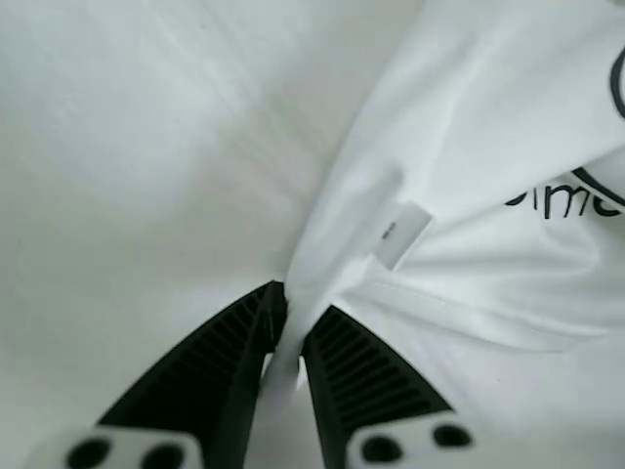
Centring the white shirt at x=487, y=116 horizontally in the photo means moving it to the left.
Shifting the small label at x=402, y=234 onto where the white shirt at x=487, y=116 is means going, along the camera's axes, 1.1 inches to the right, 1.6 inches up and 0.0 inches forward.
